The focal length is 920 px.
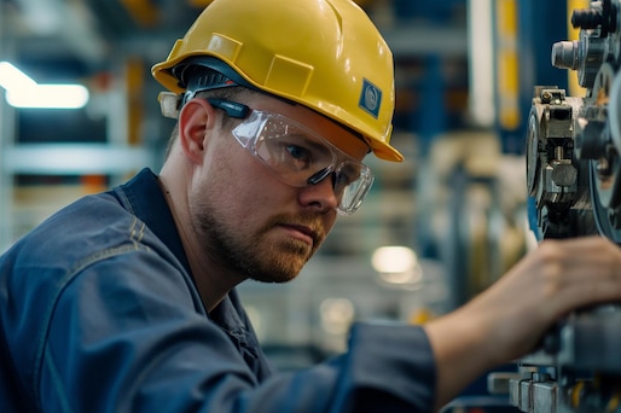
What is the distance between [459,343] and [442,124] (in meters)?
8.37

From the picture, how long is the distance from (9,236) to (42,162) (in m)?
1.09

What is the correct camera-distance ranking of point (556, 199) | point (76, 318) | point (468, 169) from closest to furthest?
point (76, 318) → point (556, 199) → point (468, 169)

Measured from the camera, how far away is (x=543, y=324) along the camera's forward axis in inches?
41.5

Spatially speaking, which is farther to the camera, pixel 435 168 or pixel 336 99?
pixel 435 168

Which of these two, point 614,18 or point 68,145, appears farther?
point 68,145

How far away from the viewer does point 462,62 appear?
9.70 metres

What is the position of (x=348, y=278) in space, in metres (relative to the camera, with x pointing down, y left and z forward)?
(0.76, -0.40, 9.72)

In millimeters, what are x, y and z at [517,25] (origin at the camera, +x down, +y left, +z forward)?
(-861, -988, 4352)

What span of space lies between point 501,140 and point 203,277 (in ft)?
10.1

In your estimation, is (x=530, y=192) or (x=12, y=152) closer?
(x=530, y=192)

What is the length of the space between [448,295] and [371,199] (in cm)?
499

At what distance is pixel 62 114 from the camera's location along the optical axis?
1126 centimetres

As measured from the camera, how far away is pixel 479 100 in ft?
18.3

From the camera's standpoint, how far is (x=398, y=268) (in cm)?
1155

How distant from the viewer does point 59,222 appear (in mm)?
1481

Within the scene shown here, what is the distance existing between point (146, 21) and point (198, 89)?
6.99 m

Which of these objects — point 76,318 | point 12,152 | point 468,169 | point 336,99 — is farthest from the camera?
point 12,152

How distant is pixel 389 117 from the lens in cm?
198

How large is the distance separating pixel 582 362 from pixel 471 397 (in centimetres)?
202

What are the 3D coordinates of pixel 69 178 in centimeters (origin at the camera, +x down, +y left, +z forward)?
(-34, 288, 1102)

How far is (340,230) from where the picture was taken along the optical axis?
11.1 meters

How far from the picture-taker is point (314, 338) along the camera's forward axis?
956cm
